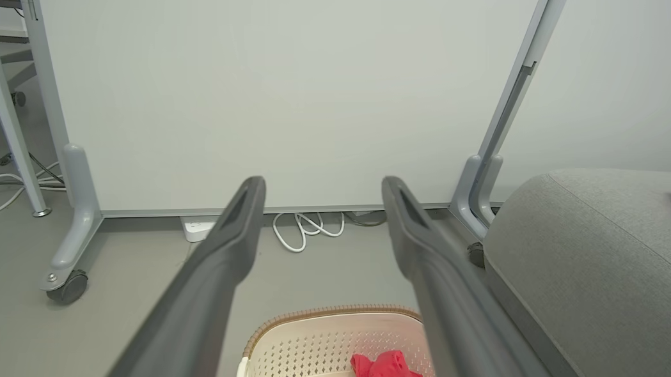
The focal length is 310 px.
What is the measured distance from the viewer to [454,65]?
0.70 metres

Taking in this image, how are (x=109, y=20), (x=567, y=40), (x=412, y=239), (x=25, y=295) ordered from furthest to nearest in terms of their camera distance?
(x=567, y=40)
(x=25, y=295)
(x=109, y=20)
(x=412, y=239)

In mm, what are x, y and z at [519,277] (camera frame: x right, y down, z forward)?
(354, 172, 610)

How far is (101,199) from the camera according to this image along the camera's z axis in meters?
0.69

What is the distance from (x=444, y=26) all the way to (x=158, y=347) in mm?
743

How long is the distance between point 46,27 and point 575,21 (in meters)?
1.10

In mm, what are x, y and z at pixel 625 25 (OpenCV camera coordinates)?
(737, -413, 730)

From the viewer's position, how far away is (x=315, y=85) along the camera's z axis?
0.65 metres

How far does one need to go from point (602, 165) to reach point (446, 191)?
23.06 inches

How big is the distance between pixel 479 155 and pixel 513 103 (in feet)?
0.53

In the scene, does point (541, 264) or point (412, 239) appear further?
point (541, 264)

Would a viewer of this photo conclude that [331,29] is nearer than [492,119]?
Yes

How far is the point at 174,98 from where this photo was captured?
60.2cm

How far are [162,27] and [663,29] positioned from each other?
122.3 centimetres

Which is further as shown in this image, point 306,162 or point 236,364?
point 306,162

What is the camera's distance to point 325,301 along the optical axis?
2.270 feet

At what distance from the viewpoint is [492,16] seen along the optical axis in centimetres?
65.0

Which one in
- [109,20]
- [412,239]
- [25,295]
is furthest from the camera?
[25,295]

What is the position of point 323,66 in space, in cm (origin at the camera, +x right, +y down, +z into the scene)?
(-2.6, -25.5, 63.1)

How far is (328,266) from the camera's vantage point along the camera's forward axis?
78.0cm

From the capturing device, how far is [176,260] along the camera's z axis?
0.72 metres

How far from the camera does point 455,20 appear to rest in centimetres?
63.8

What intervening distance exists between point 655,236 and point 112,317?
0.91m
